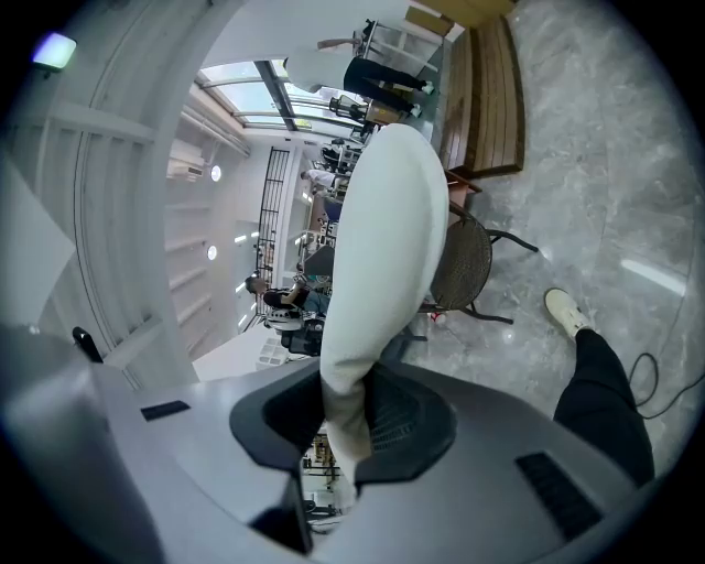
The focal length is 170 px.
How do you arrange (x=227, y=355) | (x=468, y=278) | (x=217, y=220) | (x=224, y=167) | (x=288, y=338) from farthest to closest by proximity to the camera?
(x=217, y=220), (x=224, y=167), (x=227, y=355), (x=288, y=338), (x=468, y=278)

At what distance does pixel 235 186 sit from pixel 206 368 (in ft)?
22.861

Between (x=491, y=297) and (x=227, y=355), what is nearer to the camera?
(x=491, y=297)

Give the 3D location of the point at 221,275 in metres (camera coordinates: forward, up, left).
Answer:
(6.419, 0.135, 5.820)

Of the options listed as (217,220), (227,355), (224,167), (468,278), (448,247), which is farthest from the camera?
(217,220)

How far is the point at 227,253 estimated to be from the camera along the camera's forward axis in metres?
6.477

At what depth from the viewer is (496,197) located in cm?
81.5

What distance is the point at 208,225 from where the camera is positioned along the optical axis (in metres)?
5.702

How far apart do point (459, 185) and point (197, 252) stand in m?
8.418

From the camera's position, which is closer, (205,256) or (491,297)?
(491,297)

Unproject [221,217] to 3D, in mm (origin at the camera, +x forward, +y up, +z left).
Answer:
(5958, 2679, 5629)

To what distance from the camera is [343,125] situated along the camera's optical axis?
3.957 metres

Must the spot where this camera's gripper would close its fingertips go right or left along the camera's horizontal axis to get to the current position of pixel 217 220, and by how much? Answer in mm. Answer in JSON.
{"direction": "left", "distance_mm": 5791}

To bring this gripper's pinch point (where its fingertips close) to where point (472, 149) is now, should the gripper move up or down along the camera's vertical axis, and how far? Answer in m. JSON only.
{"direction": "up", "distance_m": 0.971}

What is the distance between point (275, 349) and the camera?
4.195 metres

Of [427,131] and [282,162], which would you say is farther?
[282,162]

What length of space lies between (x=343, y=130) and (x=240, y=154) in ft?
15.504

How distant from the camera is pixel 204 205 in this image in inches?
202.19

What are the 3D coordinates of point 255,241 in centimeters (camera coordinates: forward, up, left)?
(713.7, 175.4, 453.3)

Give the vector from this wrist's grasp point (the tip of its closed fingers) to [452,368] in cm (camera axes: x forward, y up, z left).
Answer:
(87.9, -57.8, -71.7)

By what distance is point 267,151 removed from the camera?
223.39 inches

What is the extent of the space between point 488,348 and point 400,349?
3.454 ft

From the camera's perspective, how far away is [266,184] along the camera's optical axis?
6232mm

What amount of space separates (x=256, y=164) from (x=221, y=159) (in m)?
1.475

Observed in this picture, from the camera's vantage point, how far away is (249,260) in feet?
23.878

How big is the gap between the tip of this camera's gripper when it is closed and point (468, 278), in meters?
0.679

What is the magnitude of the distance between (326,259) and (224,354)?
13.855 feet
